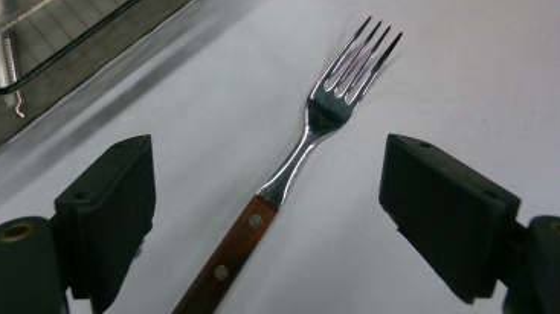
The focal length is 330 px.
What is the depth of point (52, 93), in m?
0.156
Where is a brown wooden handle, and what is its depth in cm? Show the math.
Location: (217, 276)
Edge pixels: (214, 253), (239, 270)
Apparent span = √((239 - 214)² + (270 - 253)²) = 30 px
Physical span ≈ 1.4 cm
Depth = focal length × physical span / apparent span = 330 × 1.4 / 30 = 15.4 cm
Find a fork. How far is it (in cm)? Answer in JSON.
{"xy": [342, 86], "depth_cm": 17.4}
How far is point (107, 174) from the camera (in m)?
0.074
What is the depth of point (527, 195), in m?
0.165
